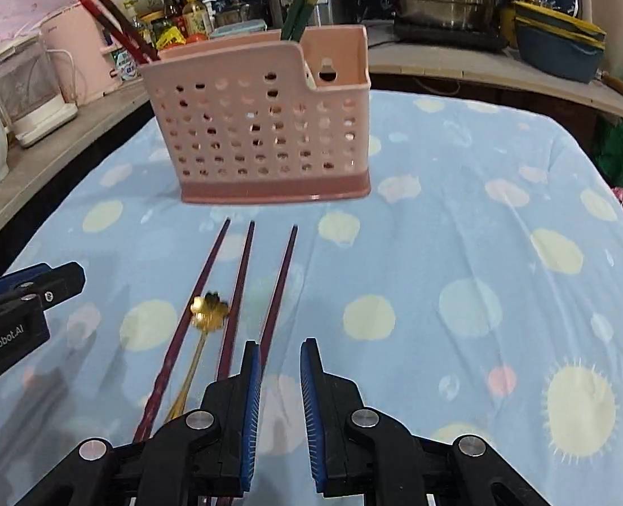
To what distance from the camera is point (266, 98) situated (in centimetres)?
25.0

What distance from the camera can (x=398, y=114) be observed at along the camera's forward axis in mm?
441

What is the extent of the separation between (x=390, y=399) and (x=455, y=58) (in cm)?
69.2

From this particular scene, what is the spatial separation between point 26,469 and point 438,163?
458mm

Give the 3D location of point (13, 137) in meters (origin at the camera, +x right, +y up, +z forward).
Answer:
(-0.654, 0.272, 0.536)

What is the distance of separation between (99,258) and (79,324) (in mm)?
78

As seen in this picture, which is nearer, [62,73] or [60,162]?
[60,162]

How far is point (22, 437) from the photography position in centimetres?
16.1

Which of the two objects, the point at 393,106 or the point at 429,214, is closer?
the point at 429,214

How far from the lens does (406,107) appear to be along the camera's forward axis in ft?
1.501

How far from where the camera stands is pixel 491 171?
1.097 ft

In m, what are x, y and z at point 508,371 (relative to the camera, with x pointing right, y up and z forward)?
(0.123, -0.071, 0.182)

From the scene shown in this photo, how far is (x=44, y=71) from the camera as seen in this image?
0.512m

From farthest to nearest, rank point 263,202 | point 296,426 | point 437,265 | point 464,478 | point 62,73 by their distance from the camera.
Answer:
point 62,73 > point 263,202 > point 437,265 > point 296,426 > point 464,478

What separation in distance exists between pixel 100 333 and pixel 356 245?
21.1cm

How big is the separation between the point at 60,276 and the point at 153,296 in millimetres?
105

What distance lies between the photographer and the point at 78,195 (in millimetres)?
379

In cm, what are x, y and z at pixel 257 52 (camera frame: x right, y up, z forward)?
(-3.6, 14.5, 22.1)

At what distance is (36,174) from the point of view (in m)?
0.367

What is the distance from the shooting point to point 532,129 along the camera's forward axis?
16.23 inches

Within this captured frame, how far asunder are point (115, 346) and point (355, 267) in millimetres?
186

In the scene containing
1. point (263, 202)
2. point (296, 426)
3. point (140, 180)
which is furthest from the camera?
point (140, 180)

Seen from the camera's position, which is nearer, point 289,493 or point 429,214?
point 289,493
